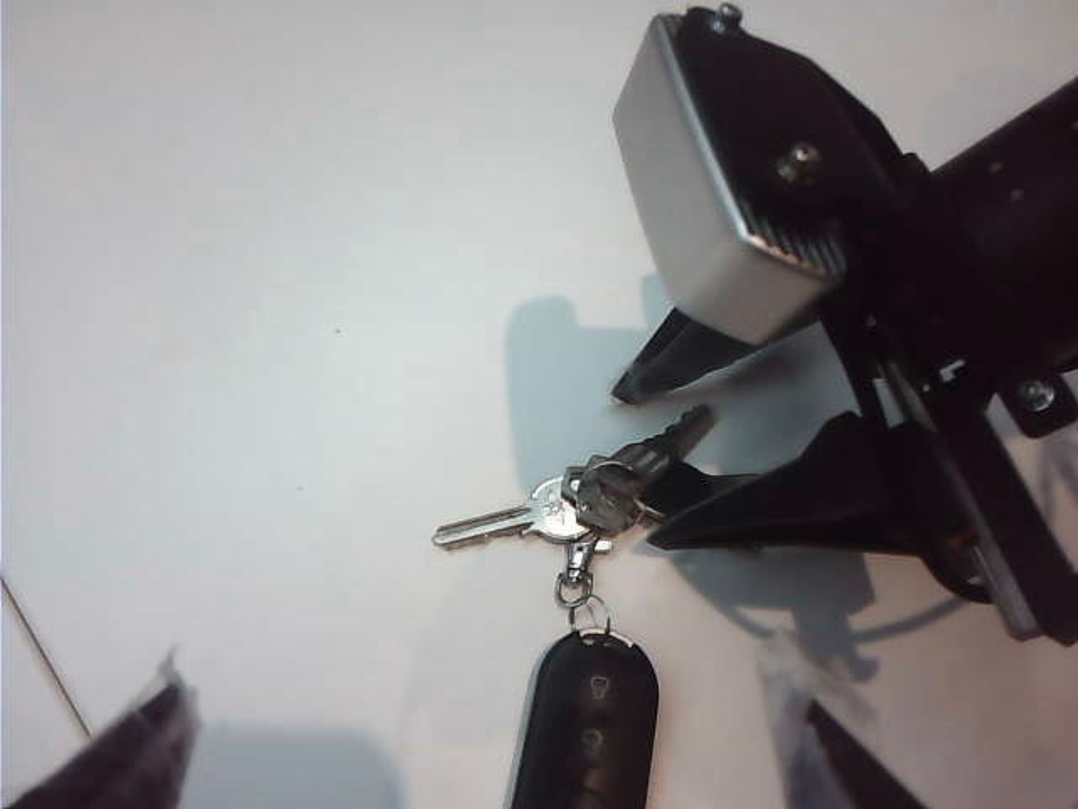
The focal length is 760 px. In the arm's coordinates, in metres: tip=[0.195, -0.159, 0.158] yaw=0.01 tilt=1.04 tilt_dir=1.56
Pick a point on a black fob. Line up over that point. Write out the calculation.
Black fob: at (581, 733)
Going straight down, the gripper lands at: (493, 792)
Error right in the picture ≈ 0.022 m
Error up in the picture ≈ 0.013 m
Picture right, in the arm's axes = (cos(yaw), sin(yaw)) = (cos(0.01), sin(0.01)) = (1.000, 0.010)
Picture up, in the arm's axes = (-sin(yaw), cos(yaw)) = (-0.010, 1.000)
Move = error right × picture right + error up × picture up = 0.022 × (1.000, 0.010) + 0.013 × (-0.010, 1.000) = (0.022, 0.013) m
Target = tip + move = (0.195, -0.159) + (0.022, 0.013) = (0.217, -0.146) m
Length of the move = √(0.022² + 0.013²) = 0.026 m
Lined up to begin with (within 0.02 m)? 0.026 ≥ 0.02, so no
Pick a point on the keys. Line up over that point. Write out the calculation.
Keys: at (581, 496)
Going straight down, the gripper lands at: (493, 792)
Error right in the picture ≈ 0.023 m
Error up in the picture ≈ 0.084 m
Picture right, in the arm's axes = (cos(yaw), sin(yaw)) = (cos(0.01), sin(0.01)) = (1.000, 0.010)
Picture up, in the arm's axes = (-sin(yaw), cos(yaw)) = (-0.010, 1.000)
Move = error right × picture right + error up × picture up = 0.023 × (1.000, 0.010) + 0.084 × (-0.010, 1.000) = (0.022, 0.084) m
Target = tip + move = (0.195, -0.159) + (0.022, 0.084) = (0.217, -0.075) m
Length of the move = √(0.022² + 0.084²) = 0.087 m
Lined up to begin with (within 0.02 m)? 0.087 ≥ 0.02, so no
